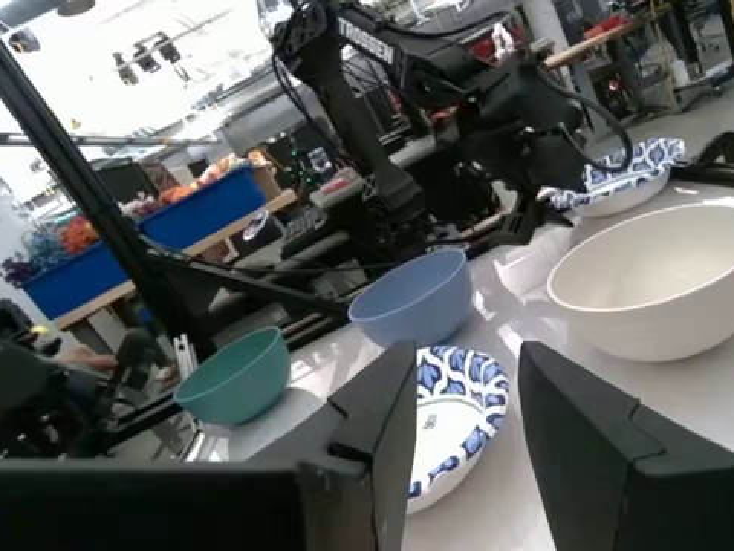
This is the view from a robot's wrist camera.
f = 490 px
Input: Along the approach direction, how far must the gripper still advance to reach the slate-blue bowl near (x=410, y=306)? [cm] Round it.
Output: 40 cm
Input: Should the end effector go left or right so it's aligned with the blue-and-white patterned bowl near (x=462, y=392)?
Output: right
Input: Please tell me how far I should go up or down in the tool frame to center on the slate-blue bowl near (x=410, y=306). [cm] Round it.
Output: down by 16 cm
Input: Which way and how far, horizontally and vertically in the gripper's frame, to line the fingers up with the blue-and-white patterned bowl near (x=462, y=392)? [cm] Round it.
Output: right by 3 cm, down by 19 cm
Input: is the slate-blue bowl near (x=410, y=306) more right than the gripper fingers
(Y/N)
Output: N
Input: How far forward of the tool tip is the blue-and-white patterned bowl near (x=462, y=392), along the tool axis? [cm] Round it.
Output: 28 cm
